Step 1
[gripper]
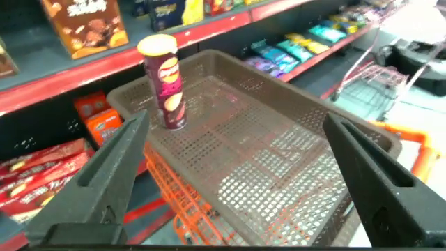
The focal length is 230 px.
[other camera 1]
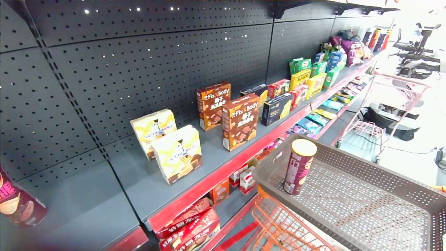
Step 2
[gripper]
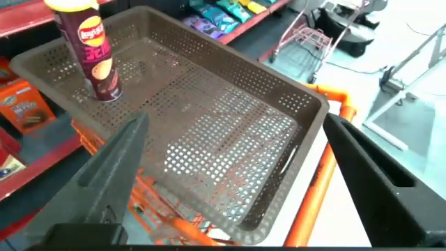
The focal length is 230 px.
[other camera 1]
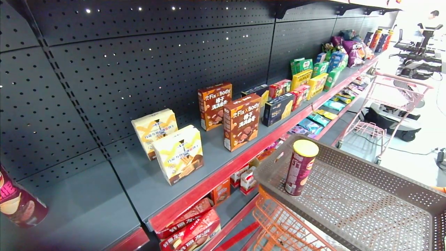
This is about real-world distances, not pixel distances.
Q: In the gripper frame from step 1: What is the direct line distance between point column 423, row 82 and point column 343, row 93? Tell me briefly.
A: 0.76 metres
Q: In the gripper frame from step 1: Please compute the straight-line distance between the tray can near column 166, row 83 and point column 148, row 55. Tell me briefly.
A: ~0.06 metres
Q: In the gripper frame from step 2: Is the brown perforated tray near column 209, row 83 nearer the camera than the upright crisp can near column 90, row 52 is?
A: no
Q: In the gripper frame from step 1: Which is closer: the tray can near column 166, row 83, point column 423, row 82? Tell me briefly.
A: Going with the tray can near column 166, row 83.
